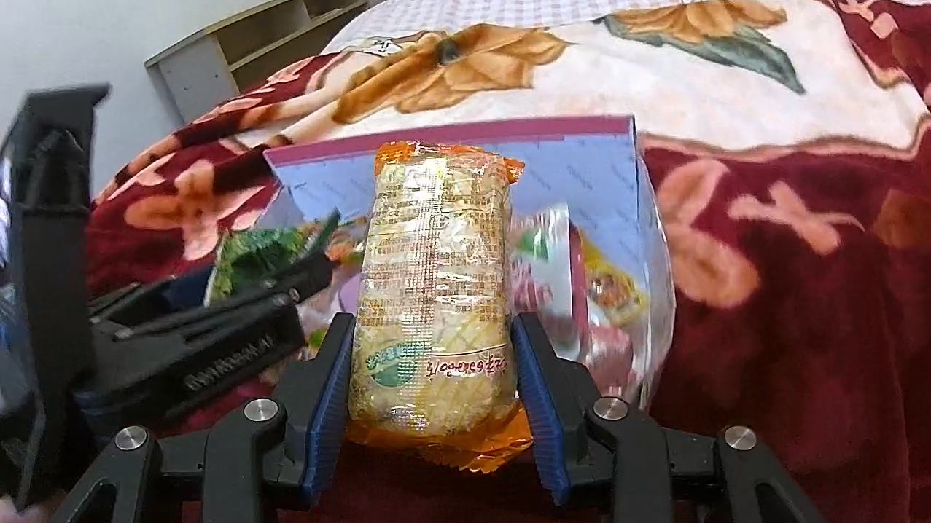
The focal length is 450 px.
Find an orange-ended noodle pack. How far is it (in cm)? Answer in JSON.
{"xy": [431, 388], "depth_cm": 9.6}
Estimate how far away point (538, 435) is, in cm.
8.0
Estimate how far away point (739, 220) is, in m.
0.23
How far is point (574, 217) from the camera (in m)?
0.29
